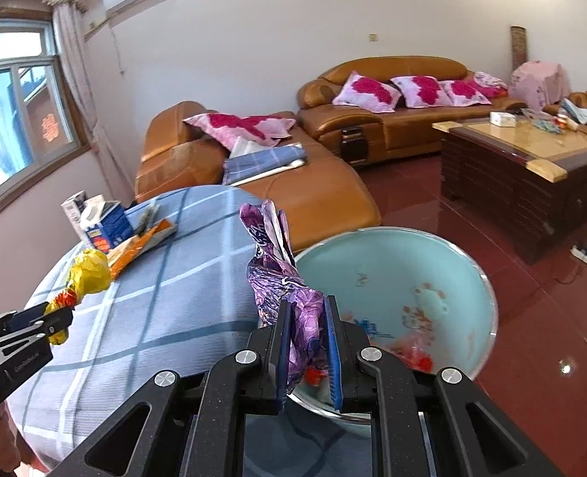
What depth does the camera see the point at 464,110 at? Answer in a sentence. In this image, the depth of the point at 464,110 is roughly 169.2 centimeters.
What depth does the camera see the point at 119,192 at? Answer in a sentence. In this image, the depth of the point at 119,192 is roughly 222.1 centimeters.
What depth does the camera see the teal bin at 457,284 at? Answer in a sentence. In this image, the depth of the teal bin at 457,284 is roughly 24.7 centimeters.
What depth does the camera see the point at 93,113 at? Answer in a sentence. In this image, the depth of the point at 93,113 is roughly 180.1 centimeters.
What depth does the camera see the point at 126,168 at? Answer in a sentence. In this image, the depth of the point at 126,168 is roughly 233.5 centimeters.
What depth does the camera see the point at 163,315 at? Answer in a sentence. In this image, the depth of the point at 163,315 is roughly 25.2 centimeters.
